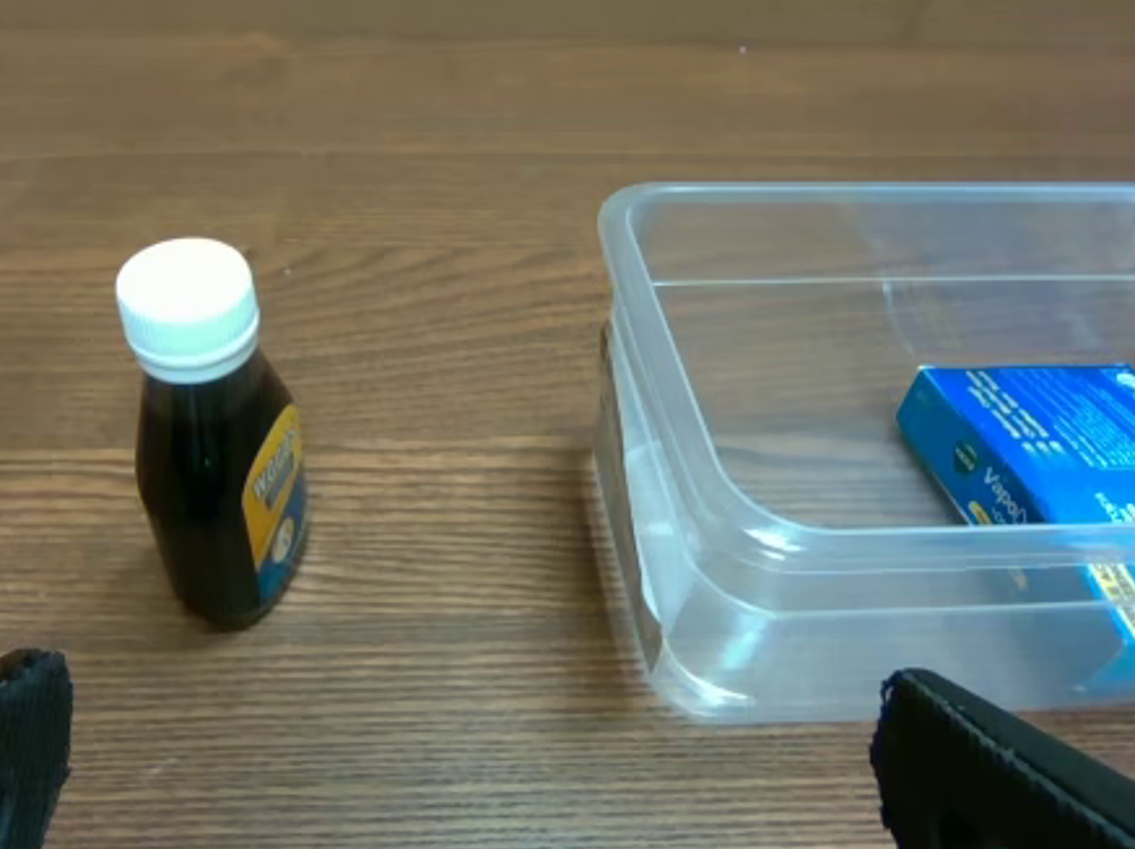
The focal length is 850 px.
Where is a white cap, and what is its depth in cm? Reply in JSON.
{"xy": [183, 281], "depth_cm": 18.5}
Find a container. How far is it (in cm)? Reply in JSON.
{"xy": [811, 577], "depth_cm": 17.6}
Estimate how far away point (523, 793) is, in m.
0.219
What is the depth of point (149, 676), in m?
0.237
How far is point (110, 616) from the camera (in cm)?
24.9
